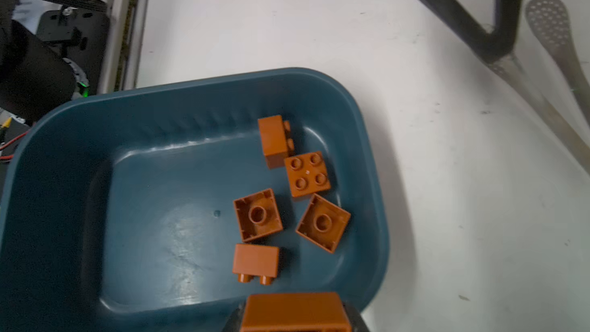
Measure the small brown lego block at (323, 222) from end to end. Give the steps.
Real span: about 3.2 cm
Edge pixels: (313, 242), (334, 204)
Span in pixels = sqrt((334 - 313)^2 + (242 - 204)^2) = 43 px
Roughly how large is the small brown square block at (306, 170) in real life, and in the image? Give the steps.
Real span: about 3.1 cm
Edge pixels: (302, 154), (312, 193)
Span in pixels = sqrt((312 - 302)^2 + (193 - 154)^2) = 40 px
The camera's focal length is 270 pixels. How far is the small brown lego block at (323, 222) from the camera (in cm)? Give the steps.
Distance from the camera = focal length * real span / span in pixels = 270 * 3.2 / 43 = 20.1 cm
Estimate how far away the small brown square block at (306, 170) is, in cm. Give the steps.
Distance from the camera = focal length * real span / span in pixels = 270 * 3.1 / 40 = 20.9 cm
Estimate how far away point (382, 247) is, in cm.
16.2
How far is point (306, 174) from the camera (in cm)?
22.1
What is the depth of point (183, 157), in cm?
24.8
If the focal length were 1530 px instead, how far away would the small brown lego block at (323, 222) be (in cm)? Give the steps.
Distance from the camera = focal length * real span / span in pixels = 1530 * 3.2 / 43 = 113.9 cm
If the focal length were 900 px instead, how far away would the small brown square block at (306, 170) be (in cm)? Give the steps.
Distance from the camera = focal length * real span / span in pixels = 900 * 3.1 / 40 = 69.8 cm
